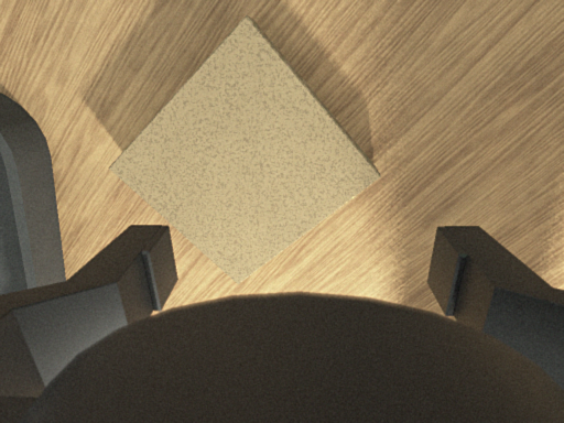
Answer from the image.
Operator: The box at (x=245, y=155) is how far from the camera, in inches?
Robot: I'd estimate 8 inches.
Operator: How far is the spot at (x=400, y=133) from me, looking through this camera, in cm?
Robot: 22 centimeters or so.
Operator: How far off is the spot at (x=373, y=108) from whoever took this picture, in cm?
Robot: 22 centimeters or so.
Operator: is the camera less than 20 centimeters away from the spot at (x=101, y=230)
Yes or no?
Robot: no
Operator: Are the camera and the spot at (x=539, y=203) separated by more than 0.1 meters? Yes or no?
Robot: yes
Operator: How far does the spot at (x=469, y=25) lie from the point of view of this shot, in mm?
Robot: I'd say 194 millimeters.
